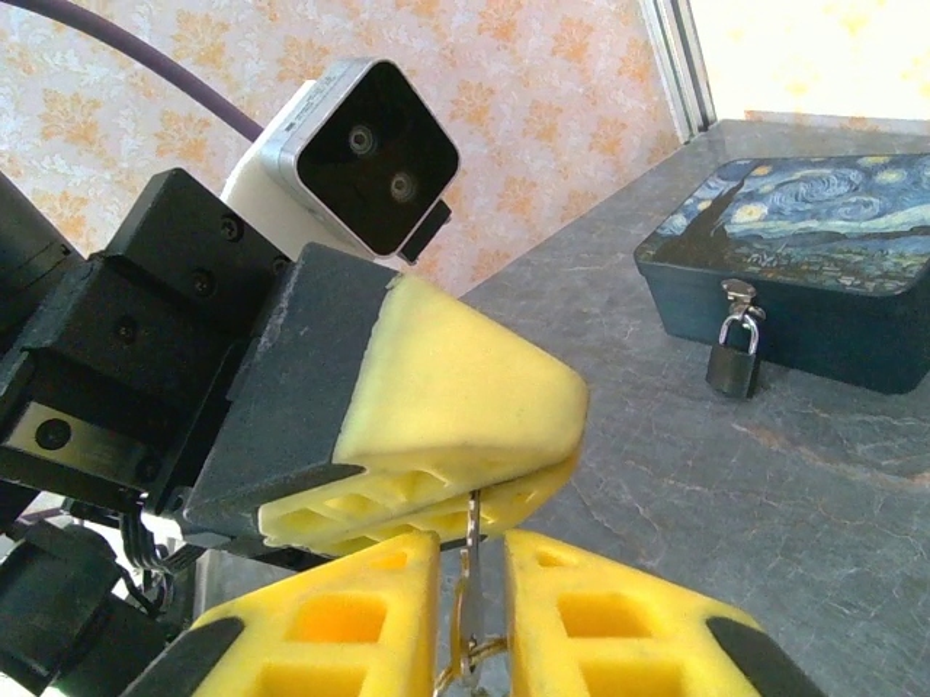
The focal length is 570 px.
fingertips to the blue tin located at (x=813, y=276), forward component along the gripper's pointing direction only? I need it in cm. about 22.1 cm
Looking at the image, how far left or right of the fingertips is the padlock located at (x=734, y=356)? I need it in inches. right by 6.5 in
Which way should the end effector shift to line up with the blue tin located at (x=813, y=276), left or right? right
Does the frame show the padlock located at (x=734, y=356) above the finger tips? yes
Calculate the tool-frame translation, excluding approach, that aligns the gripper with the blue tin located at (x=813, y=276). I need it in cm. right by 18.4 cm and down by 2.8 cm
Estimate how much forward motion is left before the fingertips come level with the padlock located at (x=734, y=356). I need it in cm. about 24.5 cm
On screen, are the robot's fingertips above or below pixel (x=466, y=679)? above
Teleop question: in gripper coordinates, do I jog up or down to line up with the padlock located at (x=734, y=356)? down
